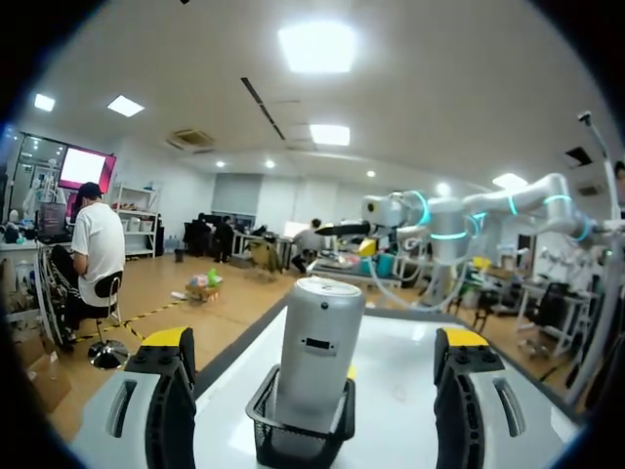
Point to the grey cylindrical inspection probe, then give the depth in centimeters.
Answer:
(318, 338), 10.6 centimeters

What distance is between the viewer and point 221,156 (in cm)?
417.3

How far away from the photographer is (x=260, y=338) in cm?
37.9

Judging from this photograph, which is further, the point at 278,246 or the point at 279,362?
the point at 278,246

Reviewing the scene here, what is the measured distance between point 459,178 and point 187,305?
519.4 cm

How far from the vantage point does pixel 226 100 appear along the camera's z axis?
2081mm

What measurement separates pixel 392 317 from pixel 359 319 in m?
0.580

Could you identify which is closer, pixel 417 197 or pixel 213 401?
pixel 213 401

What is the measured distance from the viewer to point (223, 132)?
121.13 inches

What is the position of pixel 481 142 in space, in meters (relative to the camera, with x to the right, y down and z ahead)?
(2.341, -1.423, 1.988)

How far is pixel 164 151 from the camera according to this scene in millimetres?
3619

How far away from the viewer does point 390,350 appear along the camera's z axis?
1.293 ft

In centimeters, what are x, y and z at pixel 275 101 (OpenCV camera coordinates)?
(-53.6, -181.4, 218.1)

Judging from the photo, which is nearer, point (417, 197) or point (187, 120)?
point (417, 197)

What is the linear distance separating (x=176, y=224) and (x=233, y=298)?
3.397 metres

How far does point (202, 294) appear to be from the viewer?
7.075 ft

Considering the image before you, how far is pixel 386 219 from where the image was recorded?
442 millimetres

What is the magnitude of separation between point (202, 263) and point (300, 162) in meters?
3.163

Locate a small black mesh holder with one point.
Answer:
[292,442]
